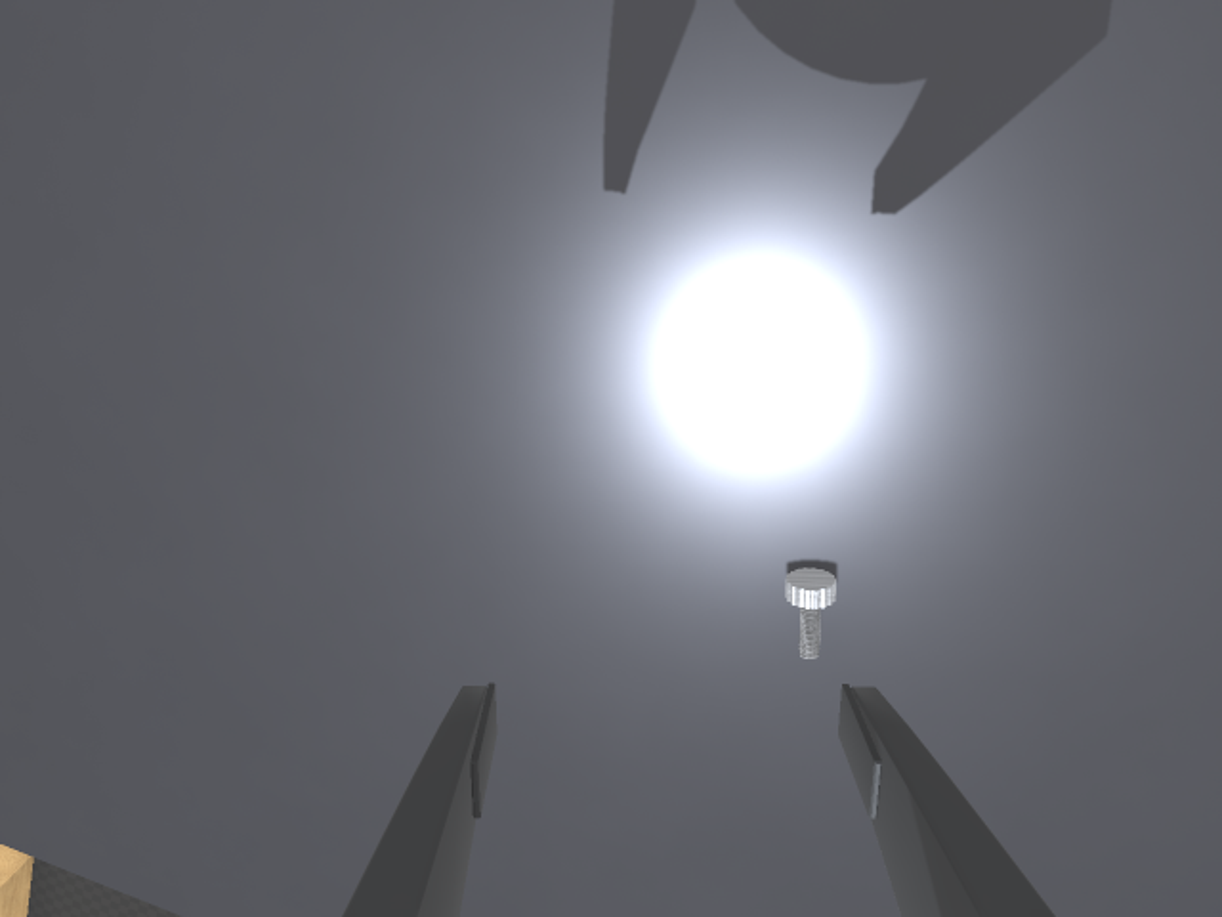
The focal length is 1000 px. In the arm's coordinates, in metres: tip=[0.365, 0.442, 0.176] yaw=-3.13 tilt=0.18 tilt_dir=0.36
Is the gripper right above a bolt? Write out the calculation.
Bolt: pixel (810, 598)
Where the gripper would land: (732, 387)
Gap right in the image ~ 0.034 m
Gap up in the image ~ -0.076 m
Image right, in the arm's axes = (cos(yaw), sin(yaw)) = (cos(-3.13), sin(-3.13)) = (-1.000, -0.012)
Image up, in the arm's axes = (-sin(yaw), cos(yaw)) = (0.012, -1.000)
Move = gap right * image right + gap up * image up = 0.034 * (-1.000, -0.012) + (-0.076) * (0.012, -1.000) = (-0.035, 0.076) m
Target = tip + move = (0.365, 0.442) + (-0.035, 0.076) = (0.330, 0.518) m
Distance to move = sqrt((-0.035)**2 + 0.076**2) = 0.084 m
Lined up (within 0.02 m)? 0.084 >= 0.02, so no
